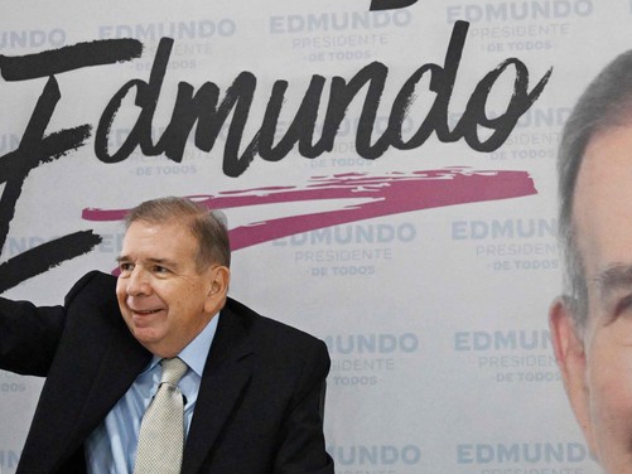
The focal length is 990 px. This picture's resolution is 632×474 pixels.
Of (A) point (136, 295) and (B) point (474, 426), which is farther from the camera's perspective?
(B) point (474, 426)

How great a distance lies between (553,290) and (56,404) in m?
1.49

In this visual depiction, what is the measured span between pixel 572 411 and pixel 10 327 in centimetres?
161

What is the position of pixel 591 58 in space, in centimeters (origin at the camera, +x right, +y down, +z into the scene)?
(84, -54, 299)

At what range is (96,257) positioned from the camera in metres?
3.17

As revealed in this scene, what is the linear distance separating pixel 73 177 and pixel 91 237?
0.20 meters

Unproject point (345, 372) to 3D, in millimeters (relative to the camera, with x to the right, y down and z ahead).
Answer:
(90, 419, 3026)

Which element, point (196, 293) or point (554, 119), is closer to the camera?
point (196, 293)

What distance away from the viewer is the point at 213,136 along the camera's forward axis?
314 cm

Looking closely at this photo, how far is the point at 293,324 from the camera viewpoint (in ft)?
10.1

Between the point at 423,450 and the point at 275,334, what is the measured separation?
2.58ft

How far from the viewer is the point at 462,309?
299 centimetres

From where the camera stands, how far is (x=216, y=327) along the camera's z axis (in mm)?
2496

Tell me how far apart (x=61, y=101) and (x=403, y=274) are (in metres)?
1.22

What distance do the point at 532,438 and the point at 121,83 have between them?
1697 millimetres

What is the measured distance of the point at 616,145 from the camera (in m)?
2.94

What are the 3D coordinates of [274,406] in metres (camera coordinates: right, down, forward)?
(-0.10, 0.40, 2.33)

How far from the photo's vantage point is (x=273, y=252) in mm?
3088

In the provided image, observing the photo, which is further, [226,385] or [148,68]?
[148,68]

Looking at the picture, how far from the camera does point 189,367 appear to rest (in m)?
2.41

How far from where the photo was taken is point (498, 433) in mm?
2942
